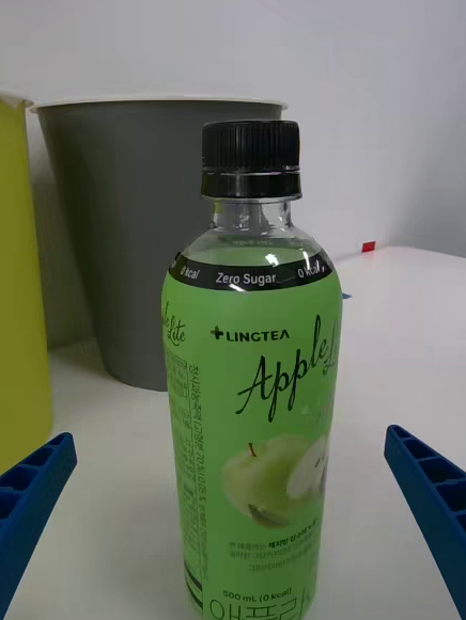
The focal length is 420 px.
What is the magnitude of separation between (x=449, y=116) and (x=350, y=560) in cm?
89.0

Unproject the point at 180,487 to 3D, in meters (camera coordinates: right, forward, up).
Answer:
(-0.021, 0.164, -0.071)

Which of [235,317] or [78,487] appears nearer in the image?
[235,317]

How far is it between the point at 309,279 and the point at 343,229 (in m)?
0.664

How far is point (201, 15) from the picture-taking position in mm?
457

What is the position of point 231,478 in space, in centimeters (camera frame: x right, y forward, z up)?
(-0.1, 14.2, -5.8)

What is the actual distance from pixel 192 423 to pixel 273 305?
51 mm

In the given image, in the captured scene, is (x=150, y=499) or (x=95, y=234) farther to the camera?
(x=95, y=234)

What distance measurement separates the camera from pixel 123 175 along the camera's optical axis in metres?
0.287

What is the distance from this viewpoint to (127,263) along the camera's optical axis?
0.320 m

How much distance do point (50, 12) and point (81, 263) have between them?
8.74 inches

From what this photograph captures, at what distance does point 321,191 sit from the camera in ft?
2.227

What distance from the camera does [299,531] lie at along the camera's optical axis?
0.156 m

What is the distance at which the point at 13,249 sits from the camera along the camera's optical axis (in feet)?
0.816

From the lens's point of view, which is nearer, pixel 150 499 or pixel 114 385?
pixel 150 499

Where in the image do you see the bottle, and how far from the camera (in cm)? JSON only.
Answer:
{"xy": [253, 407], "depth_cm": 13.0}

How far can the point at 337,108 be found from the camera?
2.092 feet

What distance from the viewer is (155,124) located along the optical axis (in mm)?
269
